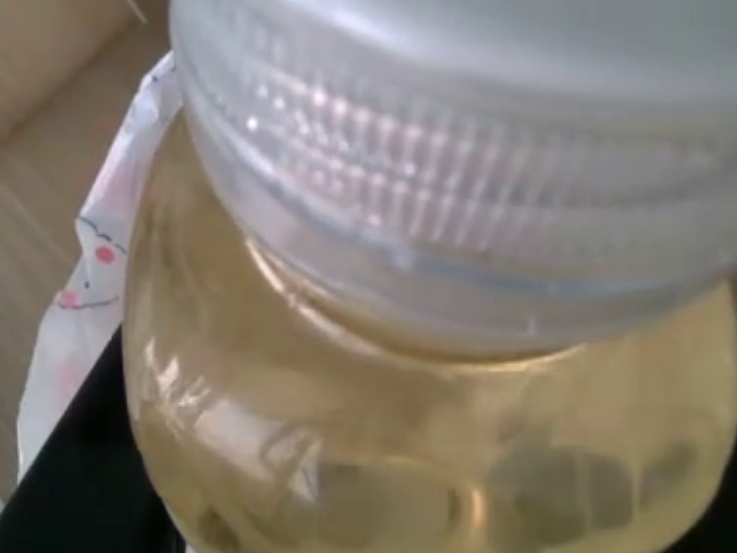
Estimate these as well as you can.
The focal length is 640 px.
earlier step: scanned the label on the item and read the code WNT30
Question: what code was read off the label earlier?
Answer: WNT30

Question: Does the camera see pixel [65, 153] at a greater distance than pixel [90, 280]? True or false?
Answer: true

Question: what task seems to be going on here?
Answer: it's not clear, but it looks like something is being done with a clear container that has a ridged lid.

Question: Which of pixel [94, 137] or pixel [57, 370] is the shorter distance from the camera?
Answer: pixel [57, 370]

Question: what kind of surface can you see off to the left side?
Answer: it's a light brown surface that looks like wood.

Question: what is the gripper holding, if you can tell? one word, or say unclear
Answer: unclear

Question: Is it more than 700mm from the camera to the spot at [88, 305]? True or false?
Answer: false

